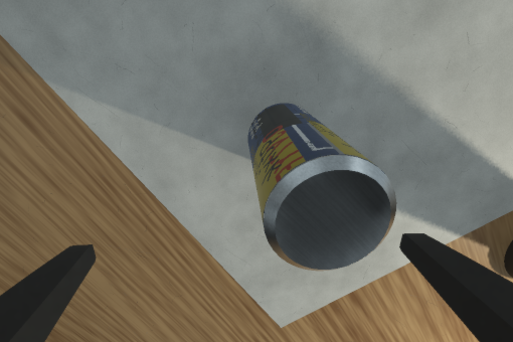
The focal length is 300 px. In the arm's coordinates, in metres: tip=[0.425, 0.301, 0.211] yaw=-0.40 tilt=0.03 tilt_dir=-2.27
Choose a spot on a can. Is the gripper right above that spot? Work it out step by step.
Can: at (317, 191)
Spot straight below the gripper: (239, 138)
Error right in the image ~ 0.026 m
Error up in the image ~ 0.015 m (as if seen from straight overhead; perspective puts the point's pixel below the landing spot)
Image right, in the arm's axes = (cos(yaw), sin(yaw)) = (cos(-0.40), sin(-0.40)) = (0.921, -0.389)
Image up, in the arm's axes = (-sin(yaw), cos(yaw)) = (0.389, 0.921)
Move = error right * image right + error up * image up = 0.026 * (0.921, -0.389) + 0.015 * (0.389, 0.921) = (0.030, 0.004) m
Goal = tip + move = (0.425, 0.301) + (0.030, 0.004) = (0.455, 0.305) m
Length of the move = sqrt(0.030**2 + 0.004**2) = 0.030 m
Lined up (within 0.02 m)? 0.030 >= 0.02, so no
